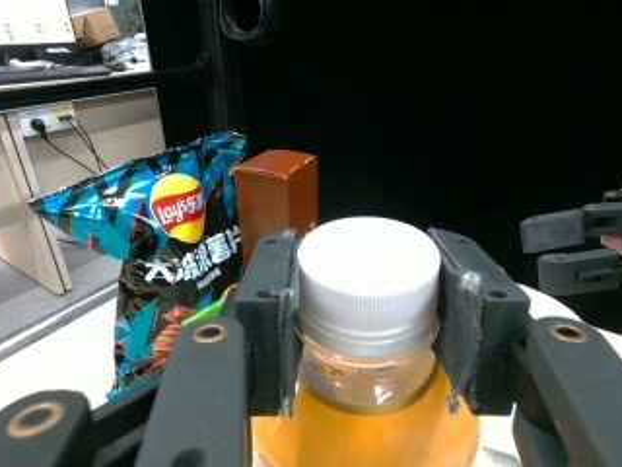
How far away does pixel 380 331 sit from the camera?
7.0 cm

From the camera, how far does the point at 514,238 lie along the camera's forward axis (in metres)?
1.080

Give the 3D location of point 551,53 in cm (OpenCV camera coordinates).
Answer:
(51.8, -38.8, 88.3)

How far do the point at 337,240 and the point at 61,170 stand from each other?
5.487 ft

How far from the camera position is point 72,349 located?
0.435m

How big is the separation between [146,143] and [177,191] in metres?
1.524

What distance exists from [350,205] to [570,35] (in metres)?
0.706

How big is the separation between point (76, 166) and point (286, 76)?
0.838m

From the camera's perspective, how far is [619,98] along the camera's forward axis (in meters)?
0.846

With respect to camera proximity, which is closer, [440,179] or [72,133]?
[440,179]

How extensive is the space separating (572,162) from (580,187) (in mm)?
63

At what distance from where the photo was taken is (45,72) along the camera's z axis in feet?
4.749

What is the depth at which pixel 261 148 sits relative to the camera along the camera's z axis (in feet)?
4.691

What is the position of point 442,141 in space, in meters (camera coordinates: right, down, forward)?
(0.342, -0.240, 1.084)

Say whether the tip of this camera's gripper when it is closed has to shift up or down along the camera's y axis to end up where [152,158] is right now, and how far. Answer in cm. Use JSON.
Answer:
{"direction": "up", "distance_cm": 6.8}

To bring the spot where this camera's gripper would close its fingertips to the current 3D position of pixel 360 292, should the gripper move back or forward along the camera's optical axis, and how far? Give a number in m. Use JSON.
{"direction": "back", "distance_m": 0.045}

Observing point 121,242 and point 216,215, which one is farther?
point 216,215

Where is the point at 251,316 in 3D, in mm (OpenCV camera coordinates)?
(-9, 13, 66)

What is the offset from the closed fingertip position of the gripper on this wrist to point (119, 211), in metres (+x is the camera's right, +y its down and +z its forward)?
(-0.152, -0.024, 0.197)

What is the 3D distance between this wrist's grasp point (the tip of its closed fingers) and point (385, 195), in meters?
1.152

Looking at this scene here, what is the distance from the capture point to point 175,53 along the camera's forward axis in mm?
1256

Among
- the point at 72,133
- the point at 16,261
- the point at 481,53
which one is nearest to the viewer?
the point at 481,53

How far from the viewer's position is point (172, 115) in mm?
1341

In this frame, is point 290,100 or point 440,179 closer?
point 440,179

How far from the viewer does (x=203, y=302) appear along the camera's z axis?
1.163 feet

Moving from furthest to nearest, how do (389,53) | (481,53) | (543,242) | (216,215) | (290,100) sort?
(290,100) > (389,53) > (481,53) > (216,215) > (543,242)

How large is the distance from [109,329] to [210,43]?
41.22 inches
